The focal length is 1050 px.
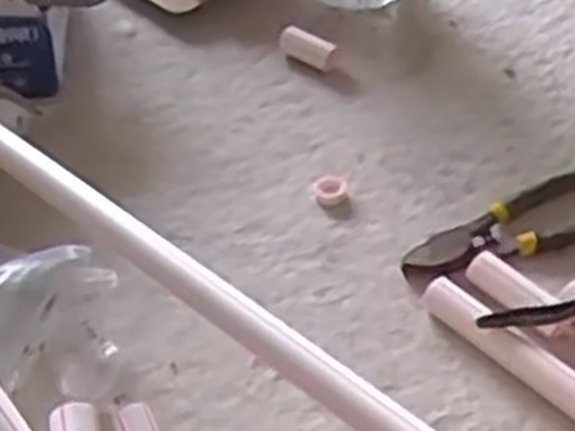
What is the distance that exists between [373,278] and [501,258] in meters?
0.076

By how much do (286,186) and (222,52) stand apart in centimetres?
15.2

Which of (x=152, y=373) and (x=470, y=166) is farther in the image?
(x=470, y=166)

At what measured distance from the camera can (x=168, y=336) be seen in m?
0.600

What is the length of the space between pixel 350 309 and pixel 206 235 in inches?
4.08

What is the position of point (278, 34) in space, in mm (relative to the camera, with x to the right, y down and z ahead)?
(-7, -135, 785)

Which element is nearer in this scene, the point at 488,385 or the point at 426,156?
the point at 488,385

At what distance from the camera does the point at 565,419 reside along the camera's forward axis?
0.554m

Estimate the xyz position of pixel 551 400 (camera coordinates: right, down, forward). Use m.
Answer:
(0.140, 0.098, 0.565)

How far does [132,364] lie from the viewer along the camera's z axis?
0.579m

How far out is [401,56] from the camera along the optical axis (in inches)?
31.23

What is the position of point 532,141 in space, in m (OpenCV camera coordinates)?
(0.164, -0.050, 0.718)

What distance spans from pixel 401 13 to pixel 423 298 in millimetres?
311

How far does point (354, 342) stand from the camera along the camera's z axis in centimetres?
59.3

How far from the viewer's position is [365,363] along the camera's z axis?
58.0 cm

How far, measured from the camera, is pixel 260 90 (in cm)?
75.5

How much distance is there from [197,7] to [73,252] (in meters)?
0.298

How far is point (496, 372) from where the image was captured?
575 millimetres

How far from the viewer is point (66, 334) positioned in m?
0.579

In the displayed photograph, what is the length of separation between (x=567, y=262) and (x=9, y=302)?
0.323 metres
